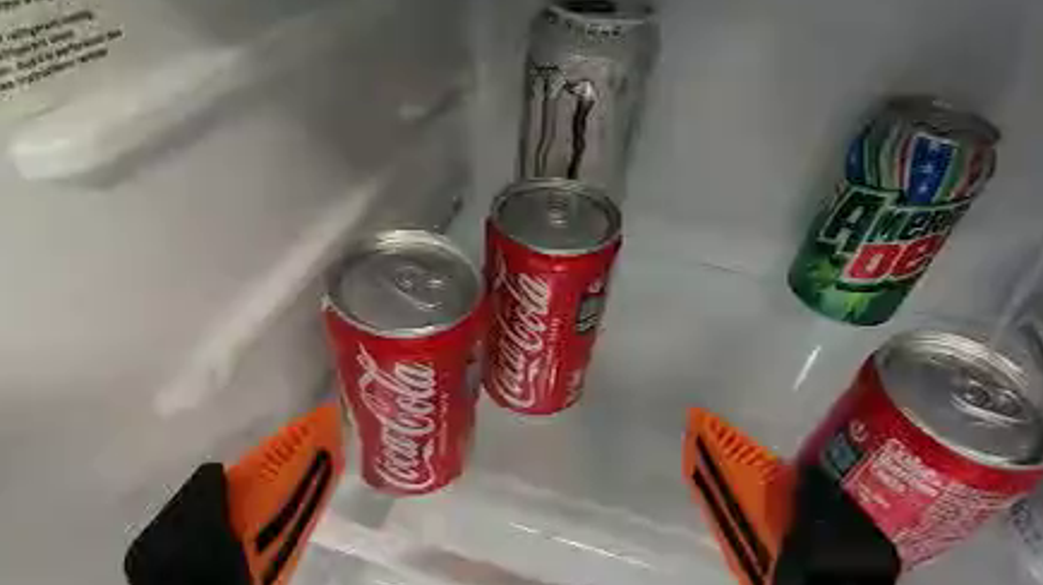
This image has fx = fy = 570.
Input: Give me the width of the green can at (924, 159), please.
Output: 0.060 meters.
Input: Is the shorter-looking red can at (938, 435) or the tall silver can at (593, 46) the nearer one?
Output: The shorter-looking red can.
